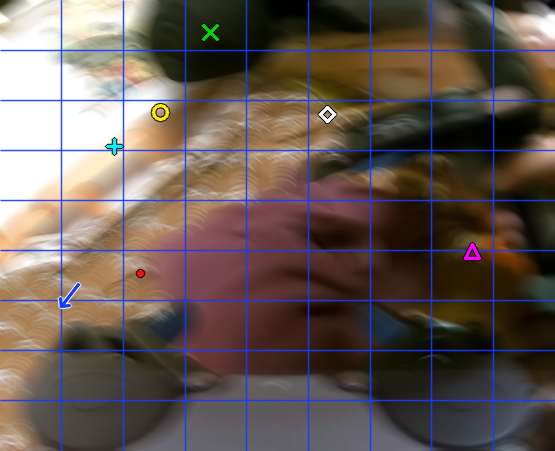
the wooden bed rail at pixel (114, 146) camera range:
50 cm
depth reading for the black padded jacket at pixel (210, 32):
33 cm
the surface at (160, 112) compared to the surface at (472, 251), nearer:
the surface at (472, 251)
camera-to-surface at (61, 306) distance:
32 cm
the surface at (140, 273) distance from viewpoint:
34 cm
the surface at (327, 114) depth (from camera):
41 cm
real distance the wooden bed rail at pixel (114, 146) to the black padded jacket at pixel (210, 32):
34 cm
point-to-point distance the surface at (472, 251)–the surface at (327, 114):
31 cm
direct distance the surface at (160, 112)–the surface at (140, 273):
41 cm
